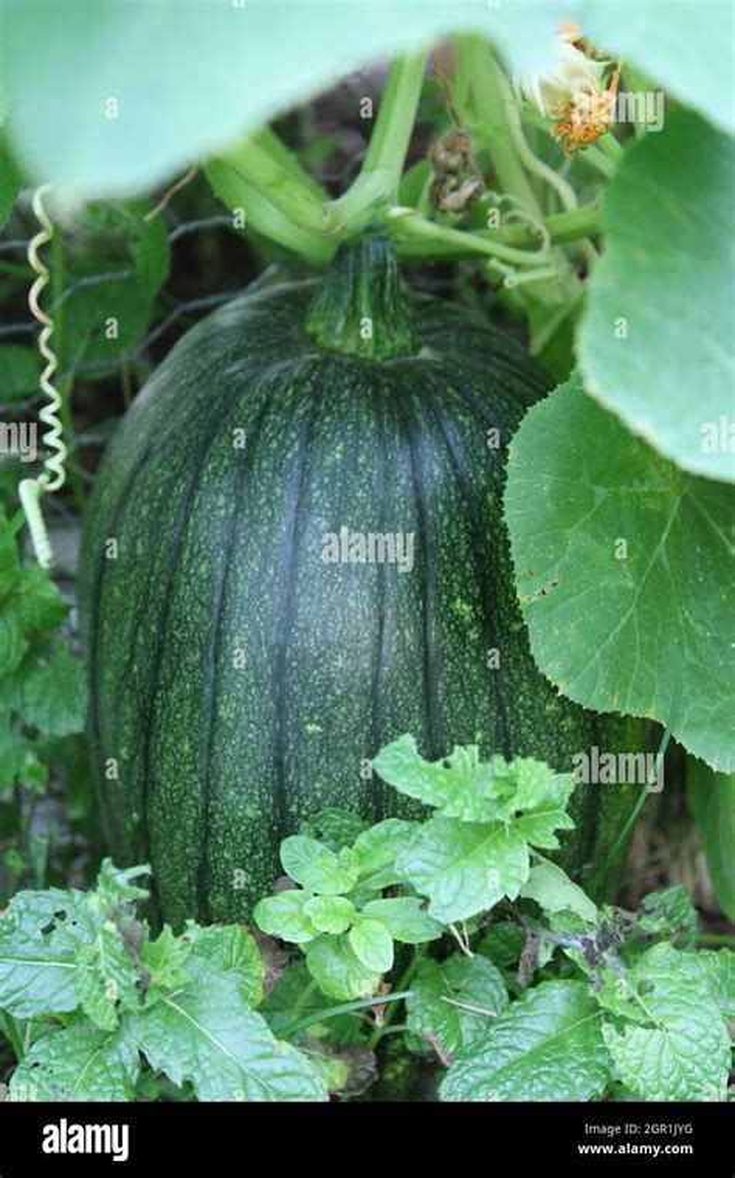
- Can you estimate how wide the pumpkin stem actually is (inches)? Round it.
= 2
- How wide should I open the fingers to get around the green pumpkin (inches)? Round it.
= 10
- Camera distance of the dried orange flower (inches)? Round it.
= 40
- Which has the larger depth value, the large green leaf at pixel (x=224, y=1045) or the pumpkin stem?
= pumpkin stem
